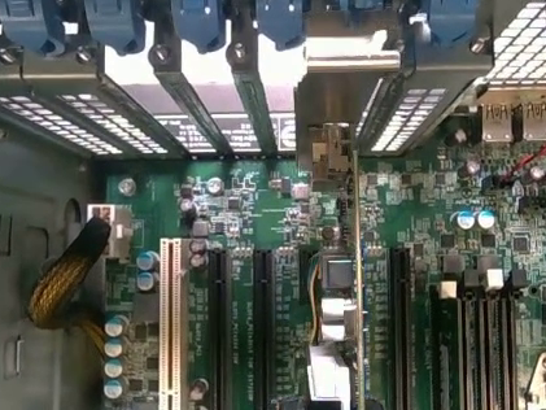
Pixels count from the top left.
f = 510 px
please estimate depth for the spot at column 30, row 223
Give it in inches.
7.6 in or so.
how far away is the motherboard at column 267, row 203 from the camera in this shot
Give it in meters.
It's 0.242 m away.
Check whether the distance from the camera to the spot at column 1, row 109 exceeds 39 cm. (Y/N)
N
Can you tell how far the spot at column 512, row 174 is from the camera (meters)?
I'd say 0.212 m.
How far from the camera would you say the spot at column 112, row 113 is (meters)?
I'd say 0.173 m.
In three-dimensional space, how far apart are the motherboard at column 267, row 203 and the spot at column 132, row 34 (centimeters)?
Roughly 12.6 cm.
